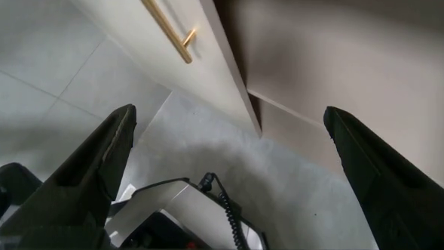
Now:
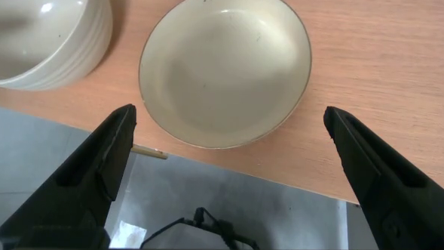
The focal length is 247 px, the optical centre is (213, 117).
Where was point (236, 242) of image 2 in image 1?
[241, 223]
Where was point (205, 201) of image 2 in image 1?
[218, 174]
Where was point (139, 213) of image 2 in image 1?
[146, 164]
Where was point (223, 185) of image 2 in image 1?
[244, 163]
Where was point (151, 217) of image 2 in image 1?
[157, 172]
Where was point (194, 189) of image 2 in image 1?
[210, 158]
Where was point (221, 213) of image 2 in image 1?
[232, 195]
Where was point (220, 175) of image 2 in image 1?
[244, 151]
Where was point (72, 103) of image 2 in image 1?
out of view
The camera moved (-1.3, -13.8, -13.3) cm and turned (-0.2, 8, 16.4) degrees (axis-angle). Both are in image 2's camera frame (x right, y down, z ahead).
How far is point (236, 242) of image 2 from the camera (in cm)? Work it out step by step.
Same point in image 1: (241, 223)
Lens distortion: small
With the camera's turn undone = (241, 223) rotated by (0.2, -8, -16.4) degrees = (235, 213)
Shift in y = 213 - 242 = -29 px
Pixels from centre = 213 - 117 = 96 px
Depth = (focal length · move down - pixels from centre · move ahead) / shift = (247 · (-13.8) - 96 · (-13.3)) / (-29) = (-3408.6 - (-1276.8)) / (-29) = -2131.8 / (-29) = 73.5 cm
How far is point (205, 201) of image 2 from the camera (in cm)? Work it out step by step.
Same point in image 1: (218, 174)
Lens distortion: small
With the camera's turn undone = (218, 174) rotated by (0.2, -8, -16.4) degrees = (200, 174)
Shift in y = 174 - 201 = -27 px
Pixels from centre = 174 - 117 = 57 px
Depth = (focal length · move down - pixels from centre · move ahead) / shift = (247 · (-13.8) - 57 · (-13.3)) / (-27) = (-3408.6 - (-758.1)) / (-27) = -2650.5 / (-27) = 98.2 cm
